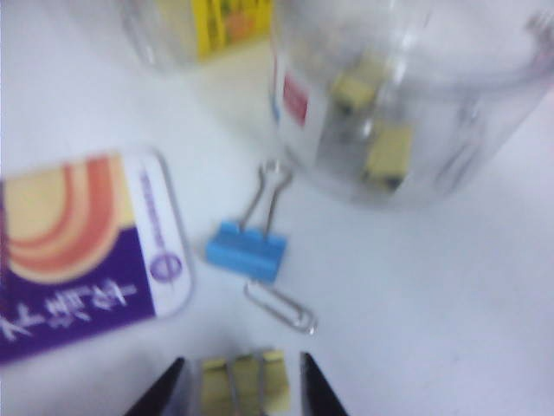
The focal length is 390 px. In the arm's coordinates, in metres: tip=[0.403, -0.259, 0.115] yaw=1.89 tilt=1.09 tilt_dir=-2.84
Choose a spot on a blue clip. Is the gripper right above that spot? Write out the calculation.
Blue clip: at (251, 251)
Where the gripper would land: (249, 388)
Gap right in the picture ≈ -0.001 m
Gap up in the picture ≈ 0.041 m
Picture right, in the arm's axes = (cos(yaw), sin(yaw)) = (cos(1.89), sin(1.89)) = (-0.314, 0.949)
Picture up, in the arm's axes = (-sin(yaw), cos(yaw)) = (-0.949, -0.314)
Move = gap right × picture right + gap up × picture up = -0.001 × (-0.314, 0.949) + 0.041 × (-0.949, -0.314) = (-0.039, -0.014) m
Target = tip + move = (0.403, -0.259) + (-0.039, -0.014) = (0.364, -0.273) m
Length of the move = √((-0.039)² + (-0.014)²) = 0.041 m
Lined up (within 0.02 m)? 0.041 ≥ 0.02, so no
